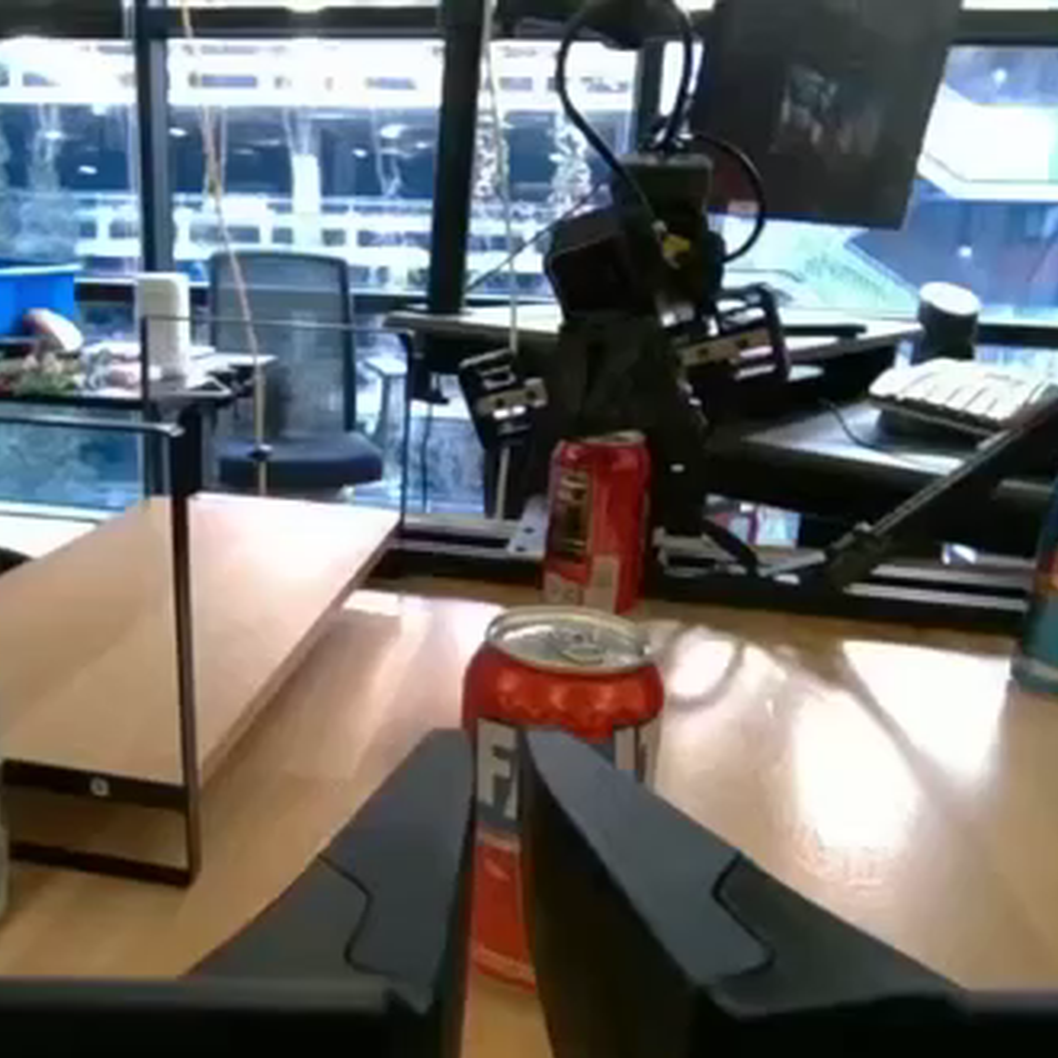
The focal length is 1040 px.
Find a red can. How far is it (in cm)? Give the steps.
Pixel: (597, 514)
Edges: (550, 517), (646, 524)
Size in pixels = √((646 - 550)² + (524 - 517)²) = 96 px
Actual size ≈ 6.3 cm
Depth = focal length · actual size / size in pixels = 1040 · 6.3 / 96 = 68.2 cm
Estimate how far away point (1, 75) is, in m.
3.470
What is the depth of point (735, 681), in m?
0.610
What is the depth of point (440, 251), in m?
1.265
